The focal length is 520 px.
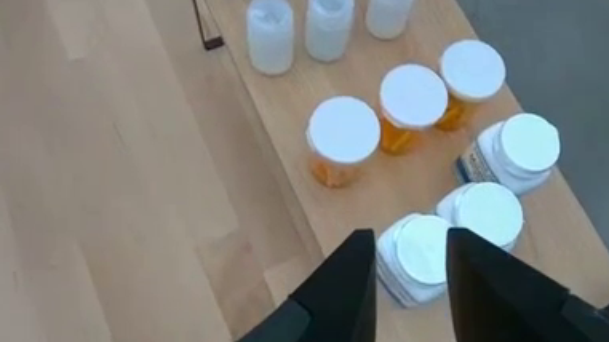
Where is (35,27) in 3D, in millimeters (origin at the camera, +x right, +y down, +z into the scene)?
(-280, -151, 580)

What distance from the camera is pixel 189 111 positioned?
55.5cm

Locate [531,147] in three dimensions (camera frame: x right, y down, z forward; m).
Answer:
(0.140, -0.014, 0.308)

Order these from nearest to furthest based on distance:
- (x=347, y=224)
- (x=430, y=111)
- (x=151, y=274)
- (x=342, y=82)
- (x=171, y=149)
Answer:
(x=430, y=111) < (x=347, y=224) < (x=342, y=82) < (x=151, y=274) < (x=171, y=149)

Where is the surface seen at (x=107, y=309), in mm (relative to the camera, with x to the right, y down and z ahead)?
(-174, 124, 490)

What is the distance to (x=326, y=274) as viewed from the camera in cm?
8.1

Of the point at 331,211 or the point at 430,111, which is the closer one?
the point at 430,111

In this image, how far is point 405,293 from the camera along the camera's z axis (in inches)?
12.03

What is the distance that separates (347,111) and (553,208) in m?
0.181

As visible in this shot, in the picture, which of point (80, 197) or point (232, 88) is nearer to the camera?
point (80, 197)

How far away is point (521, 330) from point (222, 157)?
487 millimetres

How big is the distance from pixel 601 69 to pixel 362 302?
1.714 metres

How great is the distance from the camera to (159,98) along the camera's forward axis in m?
0.559

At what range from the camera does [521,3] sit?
5.128 feet

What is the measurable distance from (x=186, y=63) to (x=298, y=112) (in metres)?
0.223

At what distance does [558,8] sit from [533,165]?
4.950ft

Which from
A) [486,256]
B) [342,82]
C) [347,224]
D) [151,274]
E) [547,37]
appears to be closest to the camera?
[486,256]

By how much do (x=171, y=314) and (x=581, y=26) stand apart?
1557mm

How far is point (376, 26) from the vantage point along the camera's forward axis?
409 mm

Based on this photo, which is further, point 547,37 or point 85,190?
point 547,37

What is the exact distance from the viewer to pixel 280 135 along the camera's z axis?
0.393 m

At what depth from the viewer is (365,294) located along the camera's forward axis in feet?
0.246

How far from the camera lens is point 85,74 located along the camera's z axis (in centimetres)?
56.5
